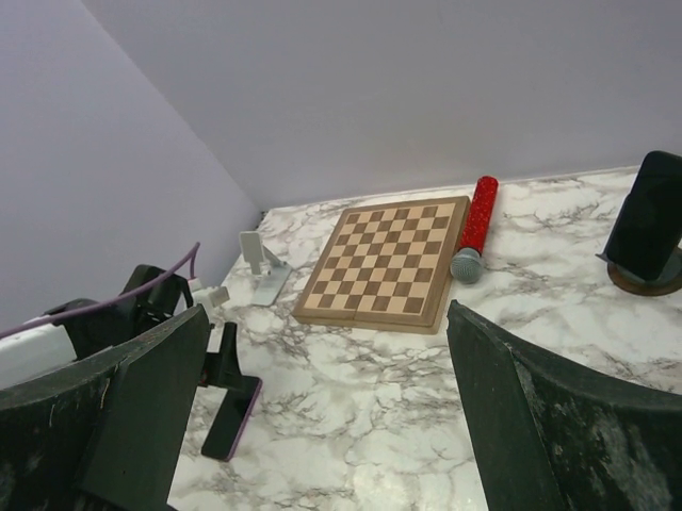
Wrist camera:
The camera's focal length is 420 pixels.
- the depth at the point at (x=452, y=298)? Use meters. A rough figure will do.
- About 0.68 m from the camera.
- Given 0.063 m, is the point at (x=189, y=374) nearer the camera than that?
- nope
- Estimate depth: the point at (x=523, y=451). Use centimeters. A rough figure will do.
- Depth: 9 cm.
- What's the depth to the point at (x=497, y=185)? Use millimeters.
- 773 mm from the camera.
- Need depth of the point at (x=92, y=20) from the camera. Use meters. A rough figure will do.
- It's 0.85 m away.
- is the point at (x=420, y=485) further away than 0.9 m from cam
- nope
